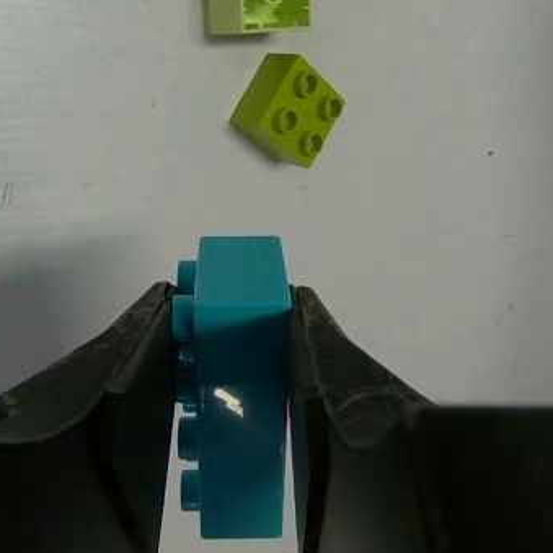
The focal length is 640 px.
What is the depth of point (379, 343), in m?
0.334
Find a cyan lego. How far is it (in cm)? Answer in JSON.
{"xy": [230, 310], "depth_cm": 12.4}
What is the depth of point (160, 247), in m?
0.238
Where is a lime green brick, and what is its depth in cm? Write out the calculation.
Position in the image: (289, 108)
Edges: (266, 151), (313, 69)
Size in the image = sqrt((313 - 266)^2 + (151 - 69)^2) = 95 px
Real size ≈ 3.6 cm
Distance = focal length * real size / size in the image = 640 * 3.6 / 95 = 24.3 cm
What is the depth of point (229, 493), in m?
0.140
